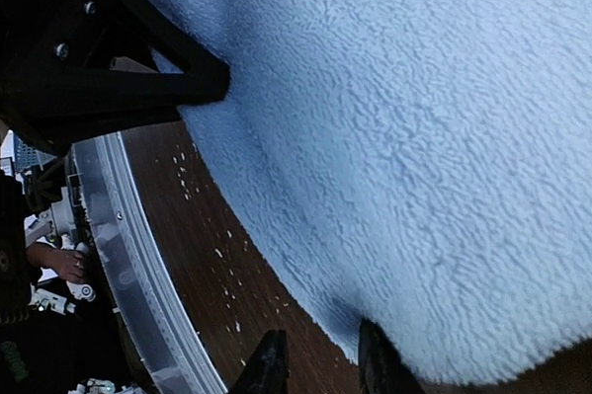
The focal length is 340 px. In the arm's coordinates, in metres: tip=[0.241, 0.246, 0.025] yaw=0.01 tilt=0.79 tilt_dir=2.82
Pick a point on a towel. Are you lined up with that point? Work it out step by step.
Towel: pixel (416, 142)
Going straight down, the gripper lands at: (347, 329)
Gap right in the picture ≈ 0.021 m
Gap up in the picture ≈ 0.062 m
Picture right, in the arm's axes = (cos(yaw), sin(yaw)) = (cos(0.01), sin(0.01)) = (1.000, 0.010)
Picture up, in the arm's axes = (-sin(yaw), cos(yaw)) = (-0.010, 1.000)
Move = gap right × picture right + gap up × picture up = 0.021 × (1.000, 0.010) + 0.062 × (-0.010, 1.000) = (0.020, 0.062) m
Goal = tip + move = (0.241, 0.246) + (0.020, 0.062) = (0.261, 0.308) m
Length of the move = √(0.020² + 0.062²) = 0.065 m
Lined up (within 0.02 m)? 0.065 ≥ 0.02, so no
